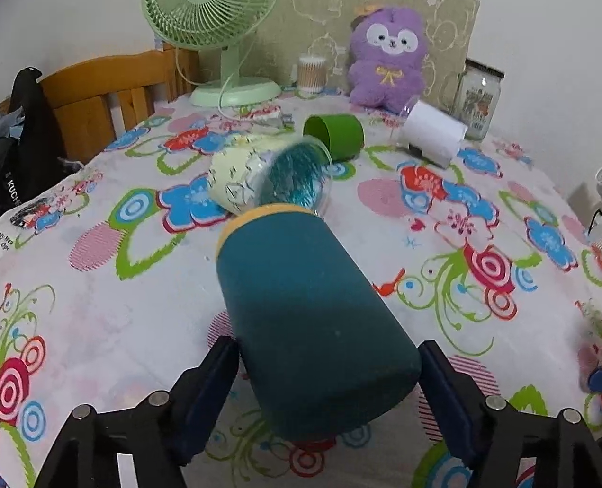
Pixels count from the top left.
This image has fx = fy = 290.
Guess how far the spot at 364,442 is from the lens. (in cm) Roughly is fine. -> 12 cm
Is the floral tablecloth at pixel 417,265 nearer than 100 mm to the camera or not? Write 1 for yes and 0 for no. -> 0
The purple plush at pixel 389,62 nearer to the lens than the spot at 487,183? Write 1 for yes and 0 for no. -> 0
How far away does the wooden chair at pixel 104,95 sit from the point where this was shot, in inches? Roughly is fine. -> 23 in
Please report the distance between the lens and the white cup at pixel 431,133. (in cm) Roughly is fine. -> 30 cm
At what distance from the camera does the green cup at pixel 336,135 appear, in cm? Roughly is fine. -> 27 cm
